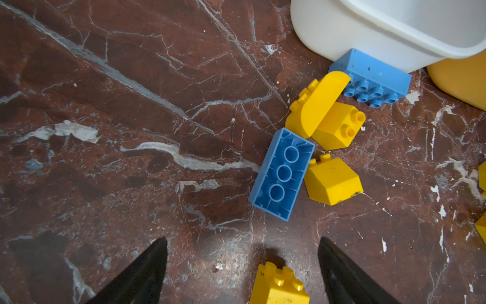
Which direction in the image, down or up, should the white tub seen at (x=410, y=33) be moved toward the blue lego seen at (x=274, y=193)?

Down.

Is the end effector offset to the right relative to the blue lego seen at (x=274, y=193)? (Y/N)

N.

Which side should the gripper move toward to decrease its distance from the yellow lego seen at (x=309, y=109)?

Right.

